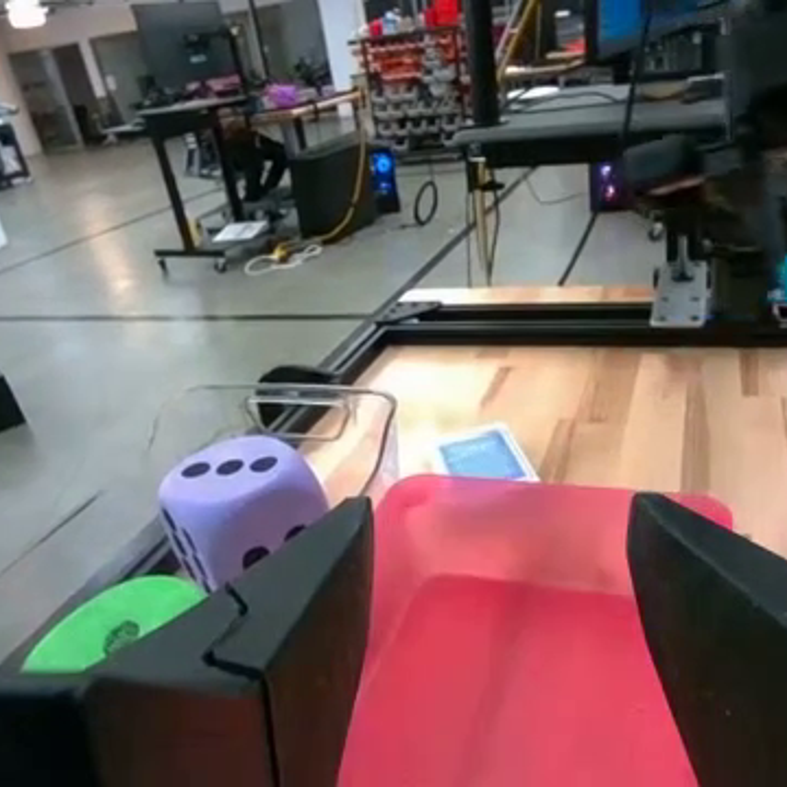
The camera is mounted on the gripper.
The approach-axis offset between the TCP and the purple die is 25.6cm.
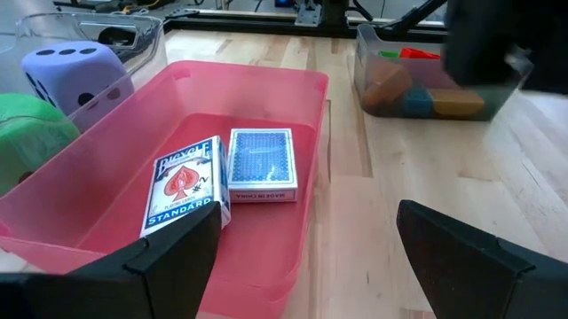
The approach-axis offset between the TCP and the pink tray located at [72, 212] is 9.4cm.
